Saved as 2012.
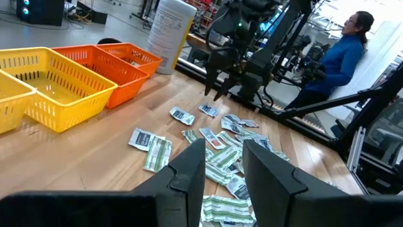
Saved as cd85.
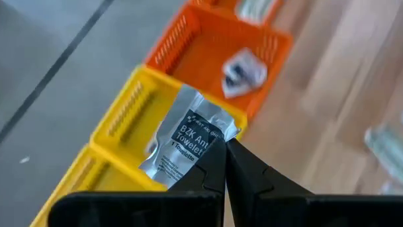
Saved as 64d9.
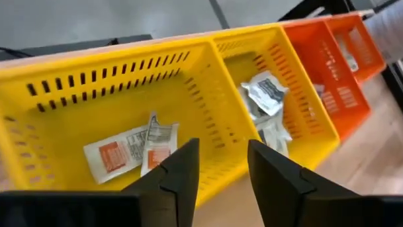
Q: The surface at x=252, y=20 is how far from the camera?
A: 66.1 inches
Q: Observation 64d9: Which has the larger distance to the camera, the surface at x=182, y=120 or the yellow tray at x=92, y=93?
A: the surface at x=182, y=120
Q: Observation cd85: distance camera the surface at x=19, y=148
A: 54.7 inches
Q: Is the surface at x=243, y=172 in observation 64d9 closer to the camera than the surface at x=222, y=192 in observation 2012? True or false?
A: true
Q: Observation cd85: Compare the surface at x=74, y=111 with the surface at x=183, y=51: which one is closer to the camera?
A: the surface at x=183, y=51
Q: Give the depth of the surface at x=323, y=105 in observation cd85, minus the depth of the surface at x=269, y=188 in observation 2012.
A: 7.7 inches
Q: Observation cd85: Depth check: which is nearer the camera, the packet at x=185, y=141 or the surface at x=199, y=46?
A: the packet at x=185, y=141
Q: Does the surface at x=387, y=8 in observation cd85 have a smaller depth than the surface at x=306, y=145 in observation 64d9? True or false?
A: false
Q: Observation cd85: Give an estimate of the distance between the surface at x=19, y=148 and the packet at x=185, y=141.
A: 68.4 inches
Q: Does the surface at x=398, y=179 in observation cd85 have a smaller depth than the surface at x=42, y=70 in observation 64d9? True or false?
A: false
